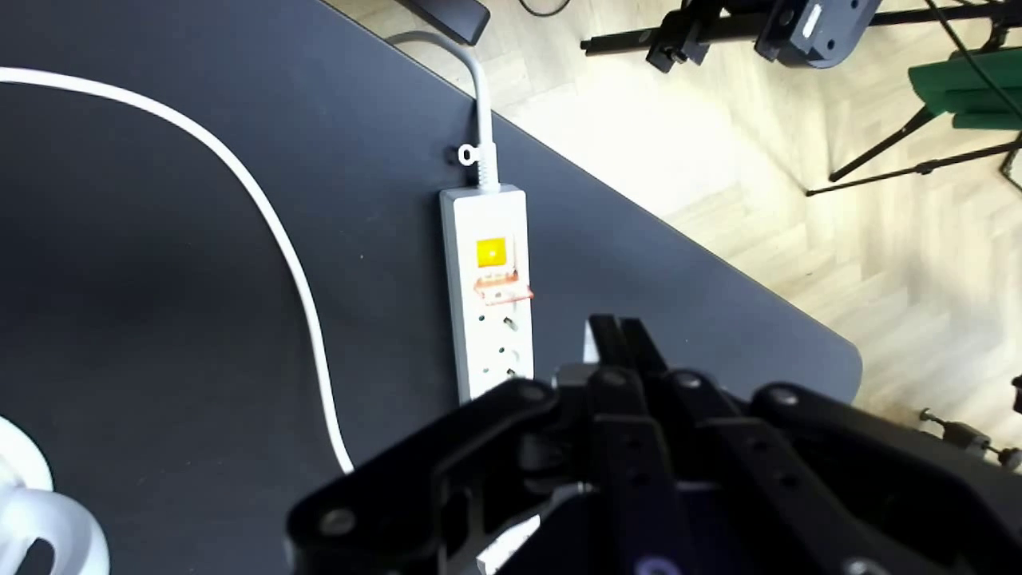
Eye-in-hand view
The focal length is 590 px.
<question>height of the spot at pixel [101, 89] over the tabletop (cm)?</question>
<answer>0.0</answer>
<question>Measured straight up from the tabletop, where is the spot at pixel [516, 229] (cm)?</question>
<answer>4.2</answer>
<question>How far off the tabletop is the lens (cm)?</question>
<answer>39.1</answer>
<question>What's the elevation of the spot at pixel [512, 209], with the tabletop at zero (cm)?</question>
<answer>4.0</answer>
